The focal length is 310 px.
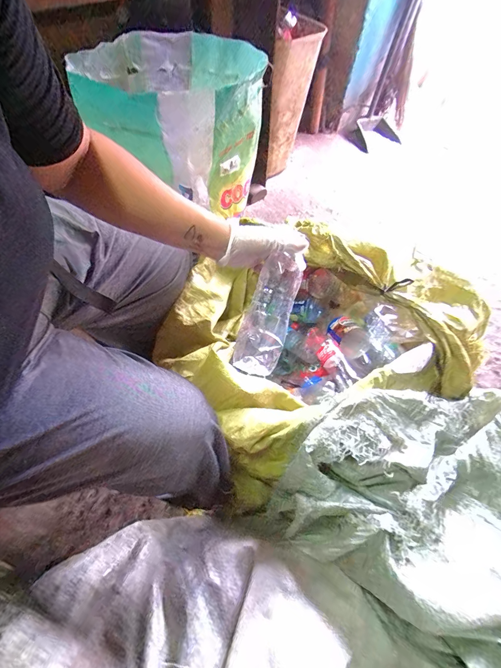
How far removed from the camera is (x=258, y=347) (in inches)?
19.11

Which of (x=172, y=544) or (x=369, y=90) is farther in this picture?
(x=369, y=90)

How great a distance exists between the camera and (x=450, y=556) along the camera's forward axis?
52.3 centimetres

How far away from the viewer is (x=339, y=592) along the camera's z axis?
0.545 m

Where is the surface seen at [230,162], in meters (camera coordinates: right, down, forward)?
(-0.044, -0.382, 0.686)

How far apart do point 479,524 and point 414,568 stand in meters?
0.152

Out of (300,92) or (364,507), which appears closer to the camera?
(364,507)

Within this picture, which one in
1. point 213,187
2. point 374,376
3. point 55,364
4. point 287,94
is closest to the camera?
point 55,364

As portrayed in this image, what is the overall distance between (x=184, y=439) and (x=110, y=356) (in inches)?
5.67

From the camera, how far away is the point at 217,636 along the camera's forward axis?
1.605ft

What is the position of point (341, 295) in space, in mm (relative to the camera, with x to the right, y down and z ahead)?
(249, -107, 845)

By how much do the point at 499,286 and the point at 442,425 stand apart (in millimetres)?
832

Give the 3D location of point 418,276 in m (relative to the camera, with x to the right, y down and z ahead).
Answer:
(0.399, -0.137, 0.734)

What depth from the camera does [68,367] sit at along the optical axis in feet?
1.157

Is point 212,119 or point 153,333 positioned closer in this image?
point 212,119

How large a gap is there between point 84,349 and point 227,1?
1.086 meters

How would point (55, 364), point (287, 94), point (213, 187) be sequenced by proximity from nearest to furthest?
point (55, 364), point (213, 187), point (287, 94)

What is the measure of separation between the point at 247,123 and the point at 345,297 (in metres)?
0.480

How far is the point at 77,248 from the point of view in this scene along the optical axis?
46.8 cm

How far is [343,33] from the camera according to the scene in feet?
4.769

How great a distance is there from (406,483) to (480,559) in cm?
14.4

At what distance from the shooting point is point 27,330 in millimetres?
254

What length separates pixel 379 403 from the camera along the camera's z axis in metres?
0.578
